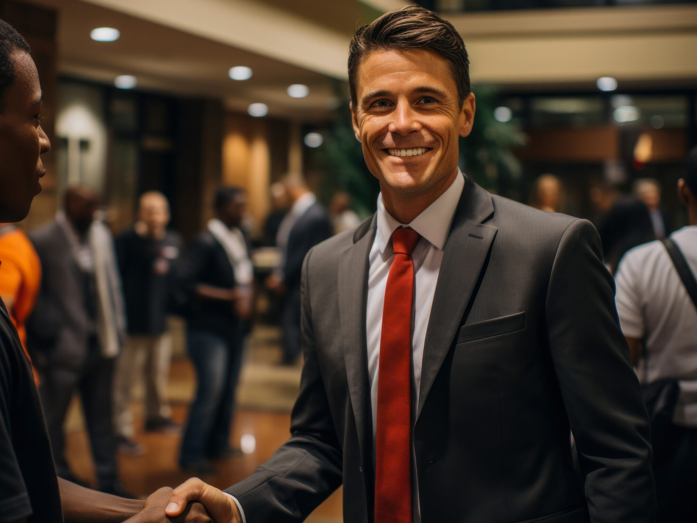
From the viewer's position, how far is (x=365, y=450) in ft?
5.41

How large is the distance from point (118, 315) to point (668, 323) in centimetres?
357

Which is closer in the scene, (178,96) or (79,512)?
(79,512)

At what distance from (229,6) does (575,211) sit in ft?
19.3

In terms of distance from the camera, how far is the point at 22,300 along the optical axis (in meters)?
3.71

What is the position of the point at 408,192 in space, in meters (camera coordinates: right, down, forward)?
(0.13, -0.15, 1.66)

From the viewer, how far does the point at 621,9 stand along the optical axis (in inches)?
405

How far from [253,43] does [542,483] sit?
6.76 m

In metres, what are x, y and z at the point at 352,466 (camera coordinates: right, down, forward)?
(0.01, 0.45, 1.66)

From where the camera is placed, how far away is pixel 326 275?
185 centimetres

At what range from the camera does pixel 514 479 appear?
1.52 m

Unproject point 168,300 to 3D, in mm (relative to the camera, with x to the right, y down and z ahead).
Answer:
(-1463, 314, 6013)

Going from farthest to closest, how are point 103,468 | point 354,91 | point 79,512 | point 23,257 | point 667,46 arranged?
point 667,46
point 103,468
point 23,257
point 354,91
point 79,512

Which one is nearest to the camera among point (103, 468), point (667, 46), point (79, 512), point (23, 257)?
point (79, 512)

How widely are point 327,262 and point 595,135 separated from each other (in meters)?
10.5

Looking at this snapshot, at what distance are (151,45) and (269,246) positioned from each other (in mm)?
4984

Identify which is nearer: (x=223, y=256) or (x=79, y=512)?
(x=79, y=512)

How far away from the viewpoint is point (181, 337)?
10416 millimetres

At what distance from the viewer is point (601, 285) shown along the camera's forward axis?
5.06 feet

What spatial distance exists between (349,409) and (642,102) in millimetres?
11163

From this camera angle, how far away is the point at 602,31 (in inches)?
407

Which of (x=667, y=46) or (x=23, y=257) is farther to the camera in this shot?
(x=667, y=46)

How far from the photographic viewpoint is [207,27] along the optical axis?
683 cm
